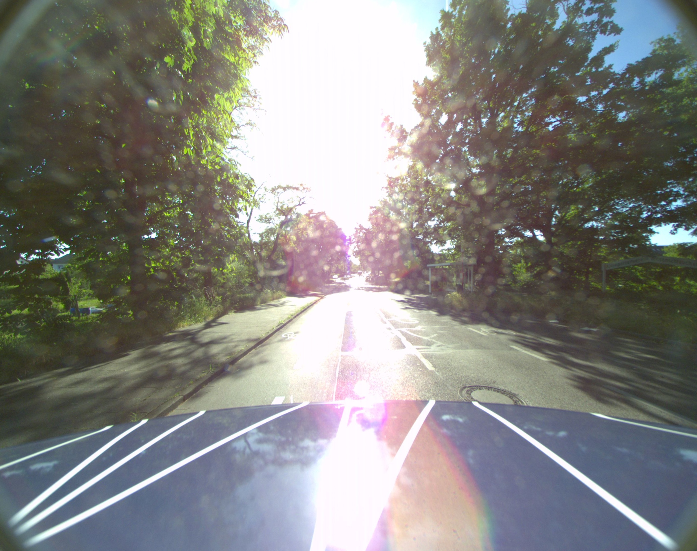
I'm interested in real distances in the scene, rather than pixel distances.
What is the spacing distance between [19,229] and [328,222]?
122 feet

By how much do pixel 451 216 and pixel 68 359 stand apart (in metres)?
26.3

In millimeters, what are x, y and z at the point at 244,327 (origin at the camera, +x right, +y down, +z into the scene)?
(-3438, 1603, 7977)

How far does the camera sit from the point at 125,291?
8.91m

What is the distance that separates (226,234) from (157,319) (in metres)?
4.60

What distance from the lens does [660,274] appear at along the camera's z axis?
51.8 feet

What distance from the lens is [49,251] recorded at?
5.56m

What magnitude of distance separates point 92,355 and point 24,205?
425 cm

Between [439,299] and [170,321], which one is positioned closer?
[170,321]

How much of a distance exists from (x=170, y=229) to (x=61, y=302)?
3725 mm

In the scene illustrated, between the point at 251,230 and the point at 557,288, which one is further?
the point at 557,288

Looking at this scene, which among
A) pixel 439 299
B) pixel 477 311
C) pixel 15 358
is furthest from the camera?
pixel 439 299

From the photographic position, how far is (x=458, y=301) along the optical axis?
1212 cm

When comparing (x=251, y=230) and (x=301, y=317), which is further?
(x=251, y=230)

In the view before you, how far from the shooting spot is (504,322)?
8918mm

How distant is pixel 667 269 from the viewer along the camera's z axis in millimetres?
15946

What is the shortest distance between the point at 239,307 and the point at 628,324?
44.7ft

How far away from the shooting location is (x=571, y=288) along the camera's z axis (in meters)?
18.8

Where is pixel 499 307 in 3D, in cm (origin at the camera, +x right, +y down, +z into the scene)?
(623, 124, 1020)

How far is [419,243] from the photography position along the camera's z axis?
990 inches

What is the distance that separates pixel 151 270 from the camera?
9432 mm

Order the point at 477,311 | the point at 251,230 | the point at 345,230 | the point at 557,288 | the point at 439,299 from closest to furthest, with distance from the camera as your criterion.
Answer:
the point at 477,311, the point at 439,299, the point at 251,230, the point at 557,288, the point at 345,230

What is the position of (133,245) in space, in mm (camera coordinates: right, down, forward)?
(-6634, -992, 7508)
